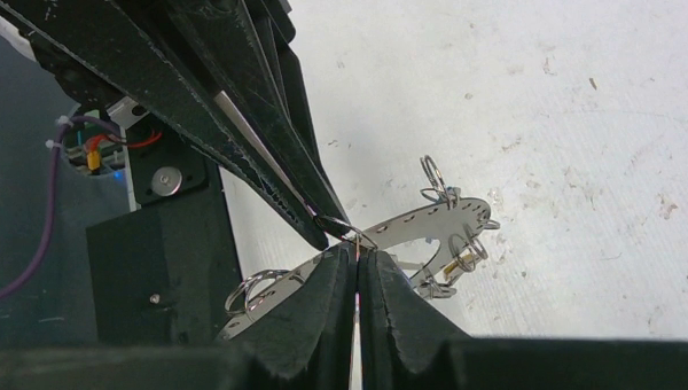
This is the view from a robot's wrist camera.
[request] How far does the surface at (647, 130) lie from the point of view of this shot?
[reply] 16.1 inches
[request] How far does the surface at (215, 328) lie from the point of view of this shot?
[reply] 16.4 inches
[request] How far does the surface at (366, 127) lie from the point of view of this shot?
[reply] 18.0 inches
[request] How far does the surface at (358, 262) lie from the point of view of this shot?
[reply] 5.5 inches
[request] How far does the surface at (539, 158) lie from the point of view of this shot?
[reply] 16.5 inches
